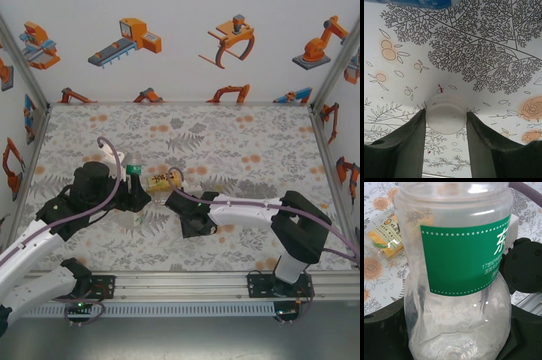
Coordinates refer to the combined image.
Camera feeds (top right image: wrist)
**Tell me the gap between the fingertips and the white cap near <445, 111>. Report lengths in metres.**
I estimate 0.019 m.

